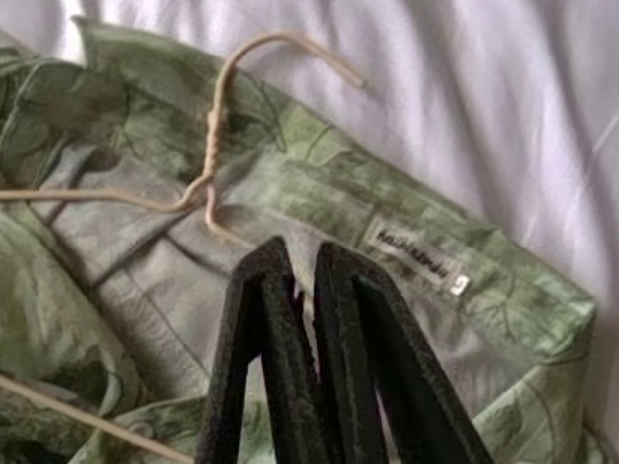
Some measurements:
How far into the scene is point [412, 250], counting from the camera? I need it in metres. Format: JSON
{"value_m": 0.475}

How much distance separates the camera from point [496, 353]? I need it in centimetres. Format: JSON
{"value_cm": 46.6}

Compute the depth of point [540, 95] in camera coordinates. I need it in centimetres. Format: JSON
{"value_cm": 52.1}

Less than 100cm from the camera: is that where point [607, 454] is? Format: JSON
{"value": true}

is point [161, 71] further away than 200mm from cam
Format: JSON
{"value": true}

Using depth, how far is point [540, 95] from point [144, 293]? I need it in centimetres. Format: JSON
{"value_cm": 23.6}

